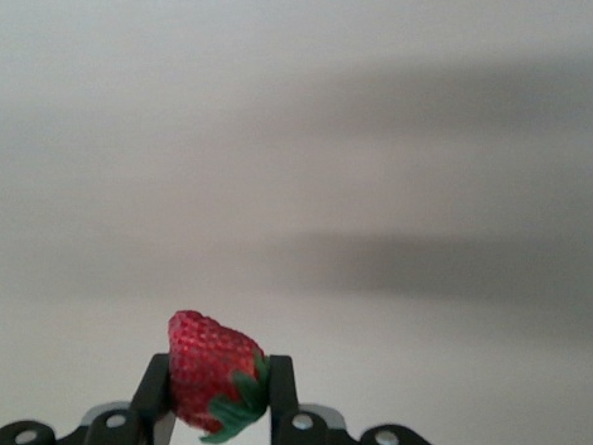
The nearer to the camera, of the spot at (555, 352) and the spot at (150, 13), is the spot at (150, 13).
The Euclidean distance from the spot at (218, 180) to the spot at (555, 352) measures 20.7 cm.
The camera's distance to the spot at (559, 299) comes out to 26.7 cm.
The spot at (91, 395) lies at a distance from the spot at (559, 299) of about 30.1 cm.
The spot at (91, 395) appears at a camera distance of 33.6 cm.
The picture puts the spot at (218, 180) at a depth of 26.1 cm.
